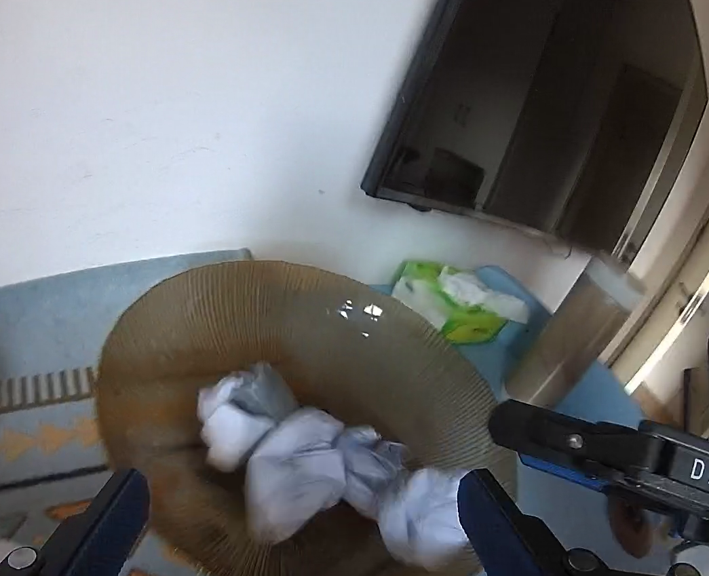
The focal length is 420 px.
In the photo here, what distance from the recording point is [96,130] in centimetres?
24.4

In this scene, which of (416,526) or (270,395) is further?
(270,395)

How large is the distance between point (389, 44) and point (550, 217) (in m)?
0.278

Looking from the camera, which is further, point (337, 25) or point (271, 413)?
point (337, 25)

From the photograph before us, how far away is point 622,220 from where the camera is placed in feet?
2.108

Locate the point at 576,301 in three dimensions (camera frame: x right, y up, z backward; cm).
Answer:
(22.6, -0.5, -38.3)

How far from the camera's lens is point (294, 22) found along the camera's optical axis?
11.15 inches

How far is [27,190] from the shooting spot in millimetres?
231

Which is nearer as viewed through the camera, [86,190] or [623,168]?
[86,190]

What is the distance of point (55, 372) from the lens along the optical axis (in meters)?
0.238

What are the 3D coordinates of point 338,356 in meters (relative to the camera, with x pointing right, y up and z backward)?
(-0.013, -0.057, -0.345)

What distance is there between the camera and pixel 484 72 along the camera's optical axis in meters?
0.287

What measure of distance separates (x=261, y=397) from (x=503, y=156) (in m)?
0.296

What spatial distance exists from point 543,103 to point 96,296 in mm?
437

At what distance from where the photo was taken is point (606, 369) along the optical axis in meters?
0.456

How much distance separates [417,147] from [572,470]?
0.241 meters

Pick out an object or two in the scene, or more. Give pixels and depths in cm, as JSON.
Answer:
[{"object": "ribbed bowl", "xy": [182, 339], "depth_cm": 26.9}]

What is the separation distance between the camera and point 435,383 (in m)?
0.320
